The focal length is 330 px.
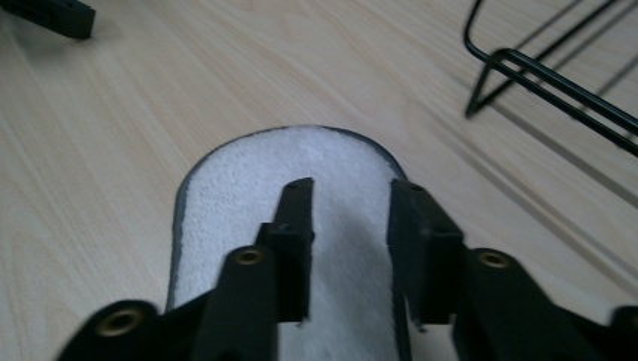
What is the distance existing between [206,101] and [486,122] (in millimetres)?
145

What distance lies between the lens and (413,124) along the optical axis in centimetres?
16.2

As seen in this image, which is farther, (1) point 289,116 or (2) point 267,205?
(1) point 289,116

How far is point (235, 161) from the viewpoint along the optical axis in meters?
0.142

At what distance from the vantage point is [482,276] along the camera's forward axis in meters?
0.061

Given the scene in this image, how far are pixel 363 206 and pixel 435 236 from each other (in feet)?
0.177

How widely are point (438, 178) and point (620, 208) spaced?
0.075m

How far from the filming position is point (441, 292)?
0.071m

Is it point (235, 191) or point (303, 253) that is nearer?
point (303, 253)

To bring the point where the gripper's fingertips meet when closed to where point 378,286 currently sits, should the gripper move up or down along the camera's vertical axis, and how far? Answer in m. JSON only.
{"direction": "down", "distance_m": 0.026}

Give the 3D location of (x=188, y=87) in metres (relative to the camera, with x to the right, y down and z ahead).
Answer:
(-0.072, -0.052, 0.182)

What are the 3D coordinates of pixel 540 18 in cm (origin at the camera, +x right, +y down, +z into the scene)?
(13.0, -9.5, 19.0)

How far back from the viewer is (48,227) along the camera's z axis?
149 millimetres

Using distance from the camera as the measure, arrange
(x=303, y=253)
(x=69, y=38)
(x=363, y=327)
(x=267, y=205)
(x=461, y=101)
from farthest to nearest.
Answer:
1. (x=69, y=38)
2. (x=461, y=101)
3. (x=267, y=205)
4. (x=363, y=327)
5. (x=303, y=253)

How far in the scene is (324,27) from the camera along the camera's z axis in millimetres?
197

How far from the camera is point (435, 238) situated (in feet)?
0.224

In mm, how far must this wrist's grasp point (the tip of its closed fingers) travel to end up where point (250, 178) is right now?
44

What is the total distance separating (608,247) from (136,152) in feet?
0.705

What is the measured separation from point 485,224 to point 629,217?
59 mm

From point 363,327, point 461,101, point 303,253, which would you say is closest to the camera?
point 303,253

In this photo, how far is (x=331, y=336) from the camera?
94mm

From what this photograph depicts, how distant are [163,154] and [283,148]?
0.065 m

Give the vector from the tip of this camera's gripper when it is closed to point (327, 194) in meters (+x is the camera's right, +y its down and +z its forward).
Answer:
(-0.005, -0.001, 0.014)

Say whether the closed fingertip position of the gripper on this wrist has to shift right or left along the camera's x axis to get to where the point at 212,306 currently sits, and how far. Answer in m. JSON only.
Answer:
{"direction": "left", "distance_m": 0.026}

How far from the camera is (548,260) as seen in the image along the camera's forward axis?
12.9cm

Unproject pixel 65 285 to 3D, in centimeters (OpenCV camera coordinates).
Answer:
(-10.6, 4.4, 13.6)
